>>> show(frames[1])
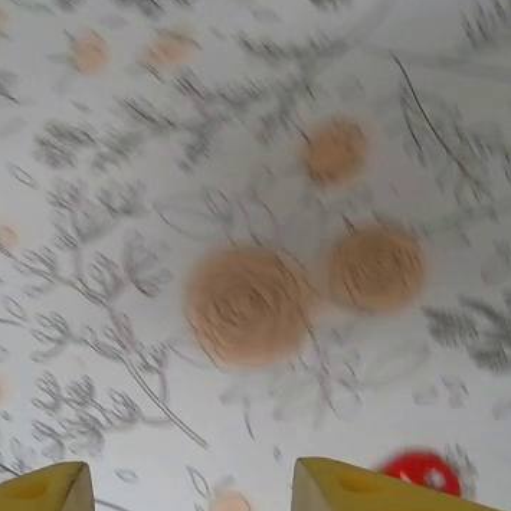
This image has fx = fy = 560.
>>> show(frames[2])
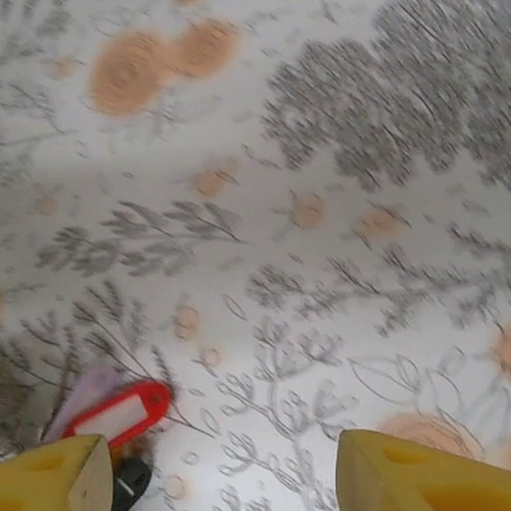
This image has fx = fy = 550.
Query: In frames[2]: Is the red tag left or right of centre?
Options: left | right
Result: left
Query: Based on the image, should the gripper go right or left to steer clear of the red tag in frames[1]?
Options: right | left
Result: left
